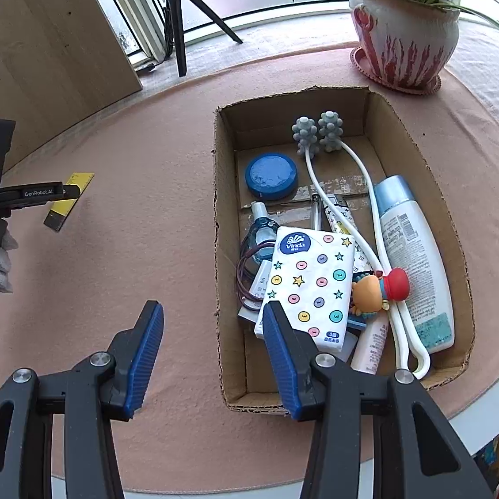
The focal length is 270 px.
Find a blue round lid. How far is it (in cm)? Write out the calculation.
Pixel: (270, 174)
Opposite edges: (245, 176), (297, 176)
Size in the image = 297 - 245 = 52 px
Physical size ≈ 4.9 cm
Depth = focal length · physical size / size in the image = 270 · 4.9 / 52 = 25.4 cm
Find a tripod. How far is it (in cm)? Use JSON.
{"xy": [172, 15], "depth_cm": 34.3}
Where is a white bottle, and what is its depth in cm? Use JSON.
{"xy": [410, 244], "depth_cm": 16.0}
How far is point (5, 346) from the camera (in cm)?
27.9
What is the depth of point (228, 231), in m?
0.214
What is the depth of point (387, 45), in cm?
21.8
